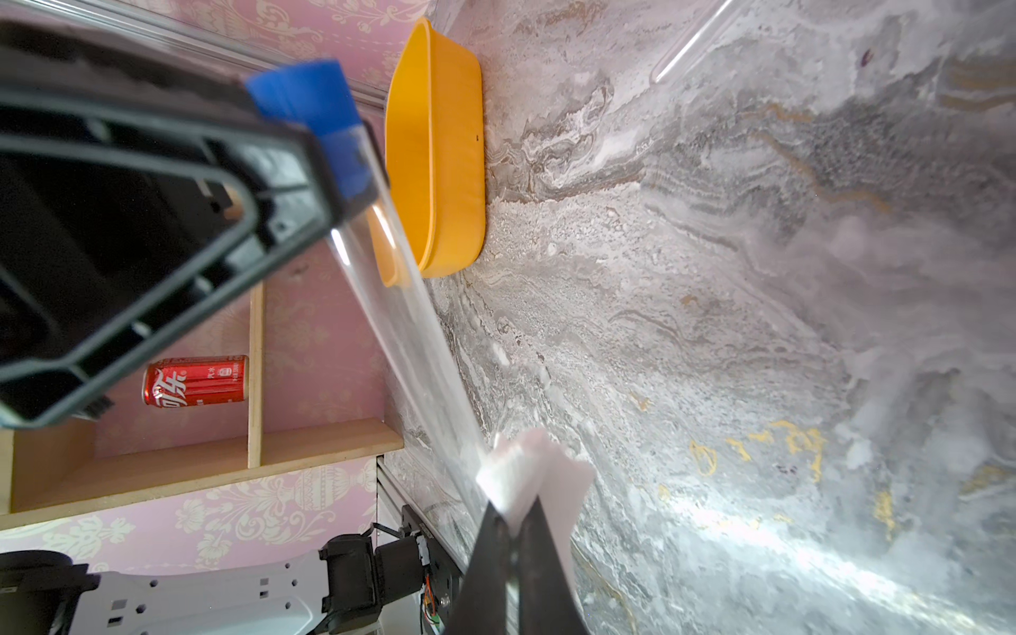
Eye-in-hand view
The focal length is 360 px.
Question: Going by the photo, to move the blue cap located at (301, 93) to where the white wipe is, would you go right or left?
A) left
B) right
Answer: B

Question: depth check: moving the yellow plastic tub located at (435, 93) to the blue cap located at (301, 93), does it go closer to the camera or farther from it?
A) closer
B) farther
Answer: A

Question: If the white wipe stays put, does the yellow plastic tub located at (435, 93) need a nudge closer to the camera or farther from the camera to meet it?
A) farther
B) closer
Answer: B

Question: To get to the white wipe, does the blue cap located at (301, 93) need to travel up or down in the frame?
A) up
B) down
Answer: B

